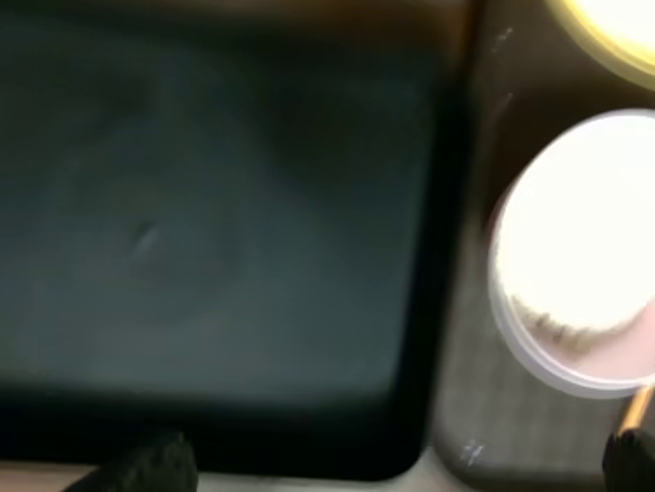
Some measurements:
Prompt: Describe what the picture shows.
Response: A blurry close-up shows a dark, empty-looking black tray on the left, with a round container holding something bright white and a partly visible yellow-rimmed round object on a dark surface to the right.

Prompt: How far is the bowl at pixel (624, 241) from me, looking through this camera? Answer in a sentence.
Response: From where the picture was taken, the bowl at pixel (624, 241) is about 271 millimeters away.

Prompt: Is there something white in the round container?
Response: Yes, there is.

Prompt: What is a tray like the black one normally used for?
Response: It is normally used for holding or carrying items.

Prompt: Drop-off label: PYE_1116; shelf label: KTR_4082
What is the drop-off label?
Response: The drop-off label is PYE_1116.

